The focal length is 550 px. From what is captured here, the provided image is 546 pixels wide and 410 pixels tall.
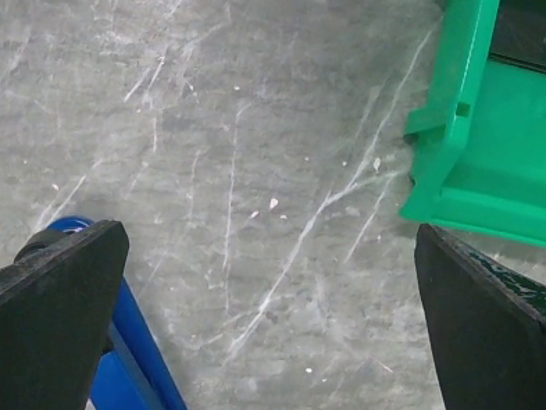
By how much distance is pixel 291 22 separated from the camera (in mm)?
323

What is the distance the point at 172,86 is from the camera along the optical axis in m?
0.320

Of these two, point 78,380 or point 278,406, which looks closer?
point 78,380

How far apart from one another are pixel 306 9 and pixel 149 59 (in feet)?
0.325

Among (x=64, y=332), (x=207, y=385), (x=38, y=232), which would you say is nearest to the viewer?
(x=64, y=332)

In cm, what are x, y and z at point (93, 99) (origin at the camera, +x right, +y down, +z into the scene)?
(-10.4, -6.2, 31.7)

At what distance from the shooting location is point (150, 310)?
32.4 cm

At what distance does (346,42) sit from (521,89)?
0.115 m

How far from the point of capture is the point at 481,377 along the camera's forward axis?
0.111 meters

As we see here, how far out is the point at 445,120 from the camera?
0.863 ft

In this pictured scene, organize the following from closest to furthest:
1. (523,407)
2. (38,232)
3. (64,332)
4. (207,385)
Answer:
1. (523,407)
2. (64,332)
3. (38,232)
4. (207,385)

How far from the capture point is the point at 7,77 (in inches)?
12.32

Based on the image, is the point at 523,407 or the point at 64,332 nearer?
the point at 523,407

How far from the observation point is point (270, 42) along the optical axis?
1.059ft

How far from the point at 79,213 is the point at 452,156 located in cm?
20.9

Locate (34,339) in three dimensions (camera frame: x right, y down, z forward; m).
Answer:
(-0.045, 0.025, 0.105)

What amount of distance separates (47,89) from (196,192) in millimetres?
105

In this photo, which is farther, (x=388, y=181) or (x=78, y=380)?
(x=388, y=181)

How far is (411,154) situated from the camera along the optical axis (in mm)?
332

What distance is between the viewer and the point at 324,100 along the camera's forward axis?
327mm

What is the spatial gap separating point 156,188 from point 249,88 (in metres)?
0.081

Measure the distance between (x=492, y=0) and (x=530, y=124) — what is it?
110 millimetres

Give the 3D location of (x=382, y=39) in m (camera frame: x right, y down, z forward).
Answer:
(0.068, -0.102, 0.328)
